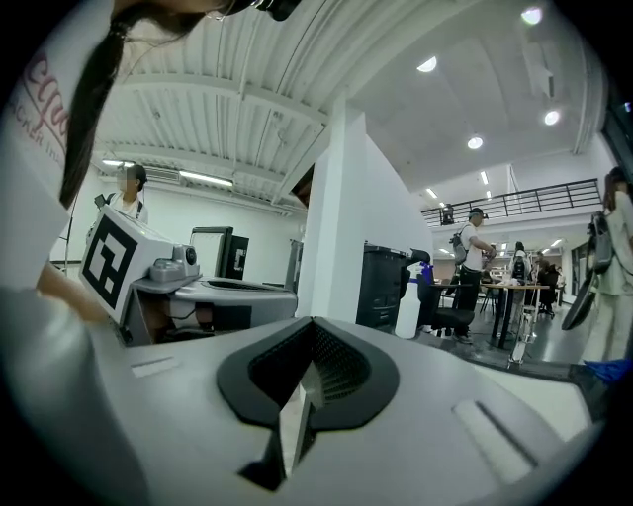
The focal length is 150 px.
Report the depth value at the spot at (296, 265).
approximately 6.1 feet

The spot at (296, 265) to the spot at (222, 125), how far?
approximately 7.5 feet

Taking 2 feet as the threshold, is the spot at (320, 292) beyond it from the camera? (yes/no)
yes

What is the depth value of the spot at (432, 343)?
approximately 1.3 feet

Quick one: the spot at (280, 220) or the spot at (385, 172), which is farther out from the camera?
the spot at (280, 220)

